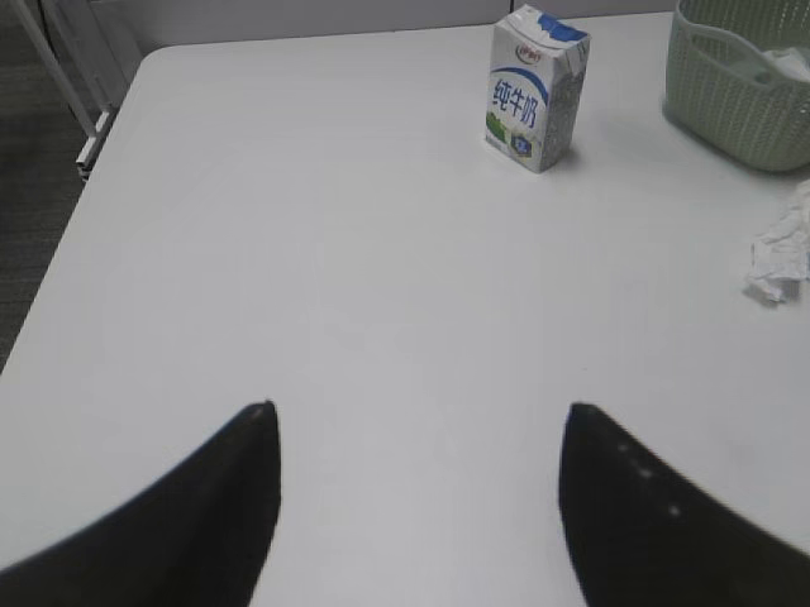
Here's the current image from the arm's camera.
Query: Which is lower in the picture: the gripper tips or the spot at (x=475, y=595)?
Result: the spot at (x=475, y=595)
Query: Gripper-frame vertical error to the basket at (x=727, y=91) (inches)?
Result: up 1.8 inches
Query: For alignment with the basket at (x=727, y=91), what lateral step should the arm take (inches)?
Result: right 9.0 inches
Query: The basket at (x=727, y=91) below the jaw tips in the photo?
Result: no
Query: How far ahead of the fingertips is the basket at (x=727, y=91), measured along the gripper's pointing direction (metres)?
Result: 0.381 metres
